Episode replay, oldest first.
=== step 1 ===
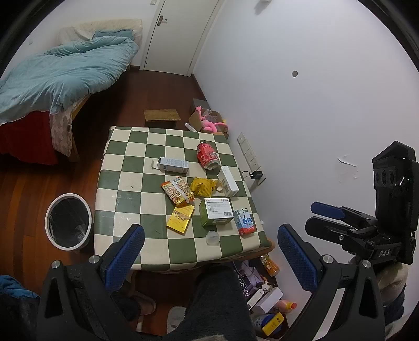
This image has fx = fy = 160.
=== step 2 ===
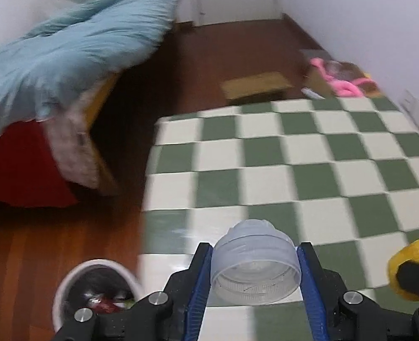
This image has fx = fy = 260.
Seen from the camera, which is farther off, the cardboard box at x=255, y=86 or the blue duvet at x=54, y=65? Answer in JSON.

{"estimate": "cardboard box"}

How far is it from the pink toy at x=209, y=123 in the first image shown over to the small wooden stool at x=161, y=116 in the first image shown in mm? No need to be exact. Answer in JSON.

{"estimate_mm": 401}

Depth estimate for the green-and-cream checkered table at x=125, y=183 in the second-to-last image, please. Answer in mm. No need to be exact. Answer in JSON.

{"estimate_mm": 474}

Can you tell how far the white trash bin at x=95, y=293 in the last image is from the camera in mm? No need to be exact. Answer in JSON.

{"estimate_mm": 580}

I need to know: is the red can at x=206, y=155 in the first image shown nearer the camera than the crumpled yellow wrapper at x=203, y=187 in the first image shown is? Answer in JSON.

{"estimate": false}

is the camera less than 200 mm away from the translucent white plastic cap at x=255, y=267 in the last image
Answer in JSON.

{"estimate": true}

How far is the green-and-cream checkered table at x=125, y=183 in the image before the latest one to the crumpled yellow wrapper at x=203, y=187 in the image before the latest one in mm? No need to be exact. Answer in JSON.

{"estimate_mm": 259}

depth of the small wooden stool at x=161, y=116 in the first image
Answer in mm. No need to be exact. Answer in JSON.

{"estimate_mm": 1131}

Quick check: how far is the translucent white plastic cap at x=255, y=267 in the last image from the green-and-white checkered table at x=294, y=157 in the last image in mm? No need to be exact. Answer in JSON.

{"estimate_mm": 362}

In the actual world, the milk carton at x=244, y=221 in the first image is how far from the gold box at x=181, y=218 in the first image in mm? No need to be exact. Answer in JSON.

{"estimate_mm": 210}

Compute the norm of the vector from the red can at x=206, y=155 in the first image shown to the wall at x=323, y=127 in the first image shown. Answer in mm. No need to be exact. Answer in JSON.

{"estimate_mm": 578}

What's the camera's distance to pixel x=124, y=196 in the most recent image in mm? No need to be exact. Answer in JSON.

{"estimate_mm": 1014}

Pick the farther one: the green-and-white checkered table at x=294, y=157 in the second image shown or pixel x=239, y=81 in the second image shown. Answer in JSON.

{"estimate": "pixel x=239, y=81 in the second image shown"}

